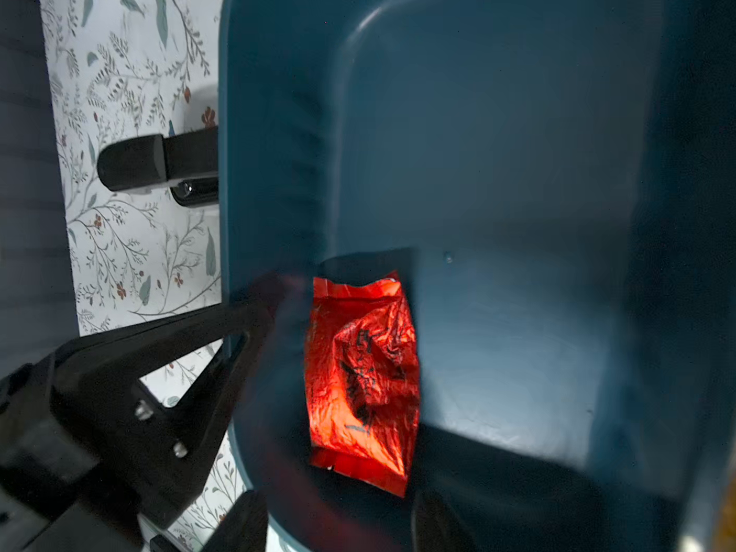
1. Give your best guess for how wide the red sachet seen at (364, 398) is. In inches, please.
2.3 inches
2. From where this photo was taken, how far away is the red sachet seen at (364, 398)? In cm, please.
17.0 centimetres
